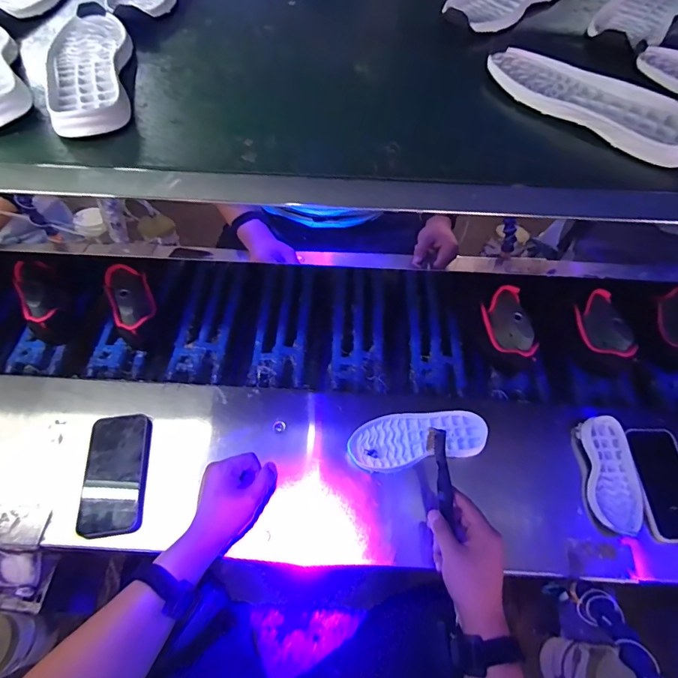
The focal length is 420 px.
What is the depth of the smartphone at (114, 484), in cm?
59.4
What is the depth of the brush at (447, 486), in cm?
54.7
